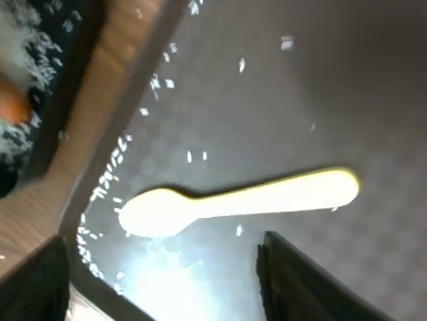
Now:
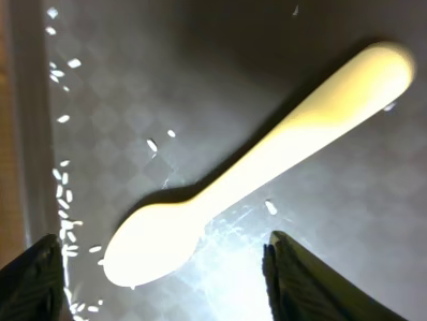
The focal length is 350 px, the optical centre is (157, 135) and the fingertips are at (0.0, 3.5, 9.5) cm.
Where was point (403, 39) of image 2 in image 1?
[361, 174]
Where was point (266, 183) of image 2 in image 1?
[244, 214]
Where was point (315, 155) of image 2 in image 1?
[279, 213]
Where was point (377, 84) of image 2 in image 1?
[332, 191]
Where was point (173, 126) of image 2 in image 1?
[207, 152]
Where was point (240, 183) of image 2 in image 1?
[227, 206]
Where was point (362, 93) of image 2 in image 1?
[321, 192]
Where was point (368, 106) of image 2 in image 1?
[321, 200]
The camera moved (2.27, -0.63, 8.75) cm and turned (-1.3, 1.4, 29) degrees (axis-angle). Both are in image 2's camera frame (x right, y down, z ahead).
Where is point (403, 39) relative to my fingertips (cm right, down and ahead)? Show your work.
Match in image 1: (361, 174)
Lens distortion: small
Without the rotation = (361, 174) rotated by (1.3, -1.4, -29) degrees = (342, 66)
Shift in x = 342 - 403 = -61 px
Pixels from centre = 342 - 157 = 185 px
Depth = (focal length · move right - pixels from centre · move ahead) / shift = (350 · 2.27 - 185 · 8.75) / (-61) = (794.5 - 1618.75) / (-61) = -824.25 / (-61) = 13.5 cm
Right of the camera = (x - centre x) · depth / focal length = (403 - 157) · 13.5 / 350 = 9.5 cm
Down from the camera = (y - centre y) · depth / focal length = (39 - 135) · 13.5 / 350 = -3.7 cm
From the fingertips = (right, down, depth) - fingertips = (9.5, -3.7, 13.5) - (0.0, 3.5, 9.5) = (9.5, -7.2, 4.0) cm
Would the fingertips close on that exact spot? no
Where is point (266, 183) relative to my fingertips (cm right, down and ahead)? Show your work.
Match in image 1: (244, 214)
Lens distortion: small
Without the rotation = (244, 214) rotated by (1.3, -1.4, -29) degrees = (260, 156)
Shift in y = 156 - 183 = -27 px
Pixels from centre = 156 - 135 = 21 px
Depth = (focal length · move down - pixels from centre · move ahead) / shift = (350 · (-0.63) - 21 · 8.75) / (-27) = (-220.5 - 183.75) / (-27) = -404.25 / (-27) = 15.0 cm
Right of the camera = (x - centre x) · depth / focal length = (266 - 157) · 15.0 / 350 = 4.7 cm
Down from the camera = (y - centre y) · depth / focal length = (183 - 135) · 15.0 / 350 = 2.1 cm
From the fingertips = (right, down, depth) - fingertips = (4.7, 2.1, 15.0) - (0.0, 3.5, 9.5) = (4.7, -1.4, 5.5) cm
Would the fingertips close on that exact spot? no
